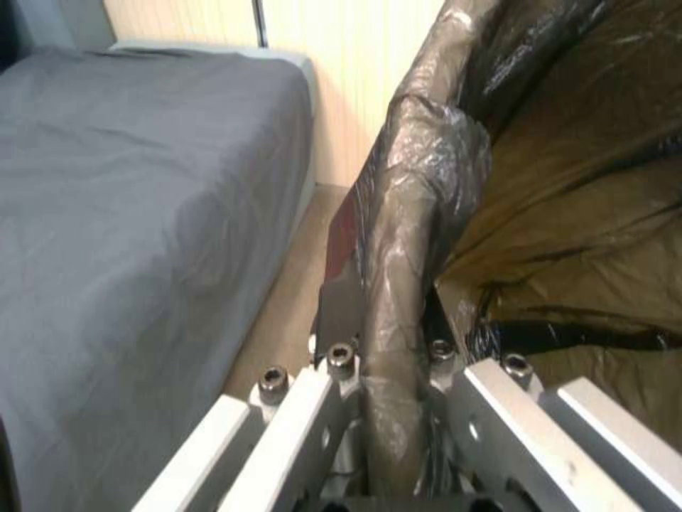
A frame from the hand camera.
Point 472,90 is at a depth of 130 mm.
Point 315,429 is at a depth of 85 mm.
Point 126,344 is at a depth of 352 mm.
